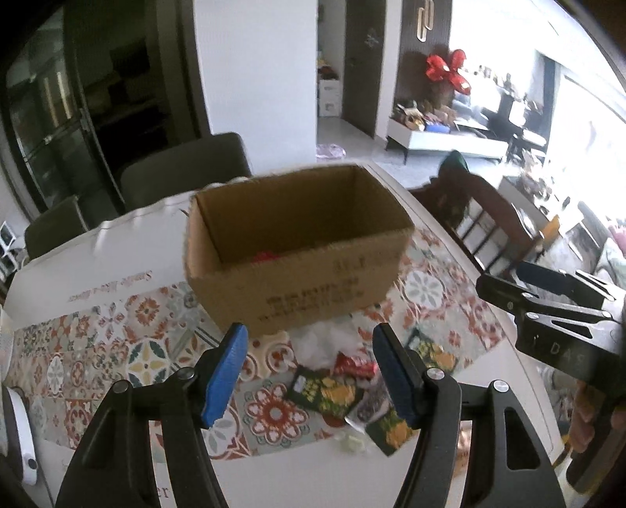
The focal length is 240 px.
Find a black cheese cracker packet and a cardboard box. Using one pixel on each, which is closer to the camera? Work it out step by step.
Black cheese cracker packet: pixel (312, 390), depth ≈ 25.9 cm
Cardboard box: pixel (337, 231), depth ≈ 40.0 cm
Compare the depths: 25.9 < 40.0
Answer: black cheese cracker packet
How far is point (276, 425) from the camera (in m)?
0.240
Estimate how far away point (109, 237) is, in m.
0.453
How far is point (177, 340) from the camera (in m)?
0.305
